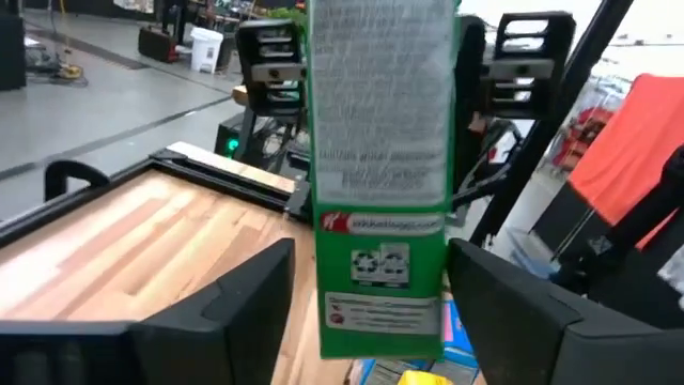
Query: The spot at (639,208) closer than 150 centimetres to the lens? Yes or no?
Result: yes
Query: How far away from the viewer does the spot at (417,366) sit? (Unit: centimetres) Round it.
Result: 31 centimetres
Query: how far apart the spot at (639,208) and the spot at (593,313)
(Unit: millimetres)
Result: 947 millimetres
